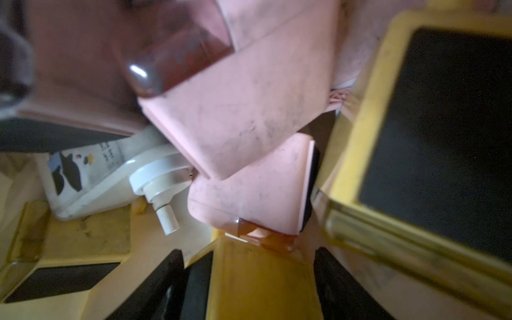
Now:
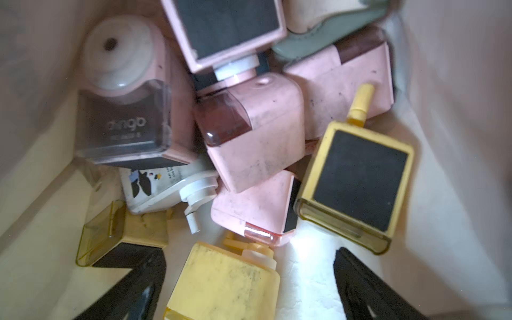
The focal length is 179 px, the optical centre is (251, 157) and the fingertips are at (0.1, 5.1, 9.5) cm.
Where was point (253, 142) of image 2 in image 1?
[240, 82]
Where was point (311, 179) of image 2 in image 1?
[352, 153]
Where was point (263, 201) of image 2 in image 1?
[266, 185]
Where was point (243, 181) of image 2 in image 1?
[230, 160]
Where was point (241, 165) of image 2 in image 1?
[221, 133]
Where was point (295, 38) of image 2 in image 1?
out of view
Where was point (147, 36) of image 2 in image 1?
out of view
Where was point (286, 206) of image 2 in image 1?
[303, 190]
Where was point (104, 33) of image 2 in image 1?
out of view
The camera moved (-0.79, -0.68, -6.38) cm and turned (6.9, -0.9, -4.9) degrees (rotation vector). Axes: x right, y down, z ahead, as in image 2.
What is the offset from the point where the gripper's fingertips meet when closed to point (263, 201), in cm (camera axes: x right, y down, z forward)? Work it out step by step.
In image 1: (266, 185)
Lens distortion: small, but non-square pixels can throw off triangulation
Estimated depth ≈ 16.3 cm
Right of the camera ≈ 1.1 cm
Down from the camera ≈ 3.7 cm
Offset = (right, down, depth) - fingertips = (1.1, 3.7, 16.3) - (0.1, 5.1, 9.5) = (1.0, -1.4, 6.8) cm
Between the fingers? no
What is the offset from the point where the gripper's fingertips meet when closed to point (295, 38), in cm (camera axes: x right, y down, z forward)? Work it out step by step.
In image 1: out of view, so can't triangulate
Estimated depth ≈ 13.9 cm
Right of the camera ≈ 3.5 cm
Down from the camera ≈ -8.6 cm
Offset = (right, down, depth) - fingertips = (3.5, -8.6, 13.9) - (0.1, 5.1, 9.5) = (3.4, -13.7, 4.4) cm
Between the fingers? no
